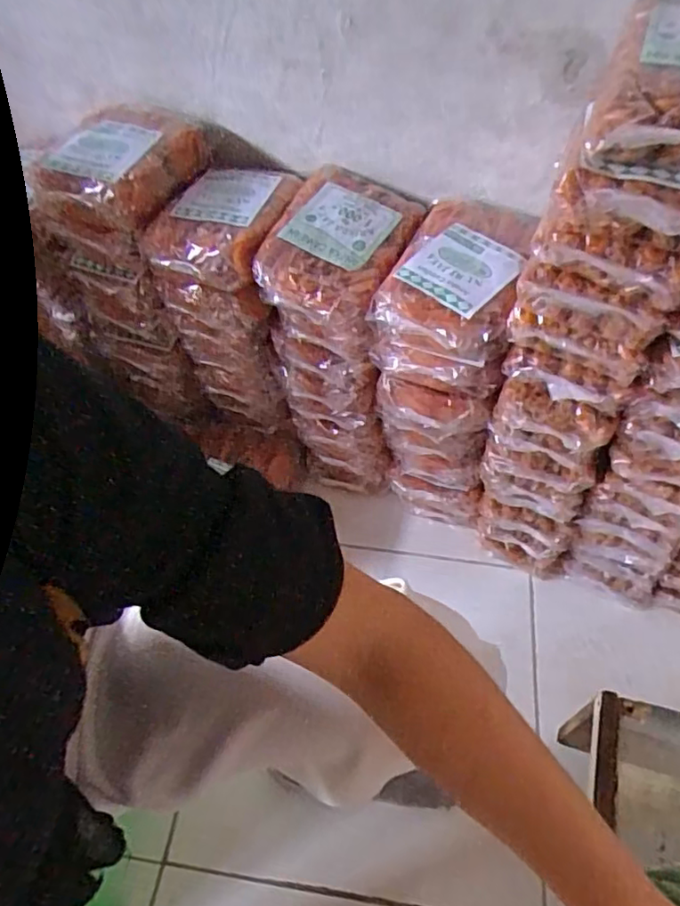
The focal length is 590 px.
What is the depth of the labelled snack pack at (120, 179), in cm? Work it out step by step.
Edge pixels: (33, 168), (203, 168)
Physical size ≈ 19.2 cm
Size in the image = 203 - 33 = 170 px
Depth = focal length × physical size / size in the image = 590 × 19.2 / 170 = 66.6 cm
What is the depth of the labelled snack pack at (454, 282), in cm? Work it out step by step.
Edge pixels: (473, 200), (431, 365)
Physical size ≈ 17.7 cm
Size in the image = √((473 - 431)² + (365 - 200)²) = 170 px
Depth = focal length × physical size / size in the image = 590 × 17.7 / 170 = 61.4 cm
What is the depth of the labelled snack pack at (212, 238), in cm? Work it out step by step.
Edge pixels: (144, 257), (302, 182)
Physical size ≈ 20.0 cm
Size in the image = √((302 - 144)² + (257 - 182)²) = 175 px
Depth = focal length × physical size / size in the image = 590 × 20.0 / 175 = 67.4 cm
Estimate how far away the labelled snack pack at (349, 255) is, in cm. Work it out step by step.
Edge pixels: (372, 181), (294, 312)
Physical size ≈ 16.7 cm
Size in the image = √((372 - 294)² + (312 - 181)²) = 152 px
Depth = focal length × physical size / size in the image = 590 × 16.7 / 152 = 64.8 cm
